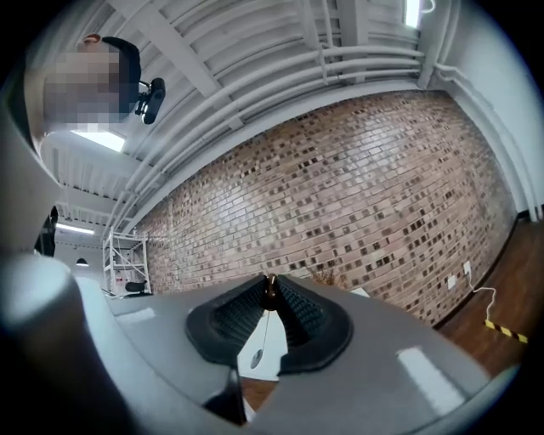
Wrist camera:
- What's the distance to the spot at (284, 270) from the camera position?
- 890 mm.
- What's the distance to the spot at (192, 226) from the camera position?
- 1270 mm.
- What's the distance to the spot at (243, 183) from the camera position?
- 1154 mm.
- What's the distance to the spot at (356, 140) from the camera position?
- 889 mm.
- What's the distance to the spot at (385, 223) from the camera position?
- 723 mm.
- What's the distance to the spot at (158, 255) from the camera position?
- 1432 mm.
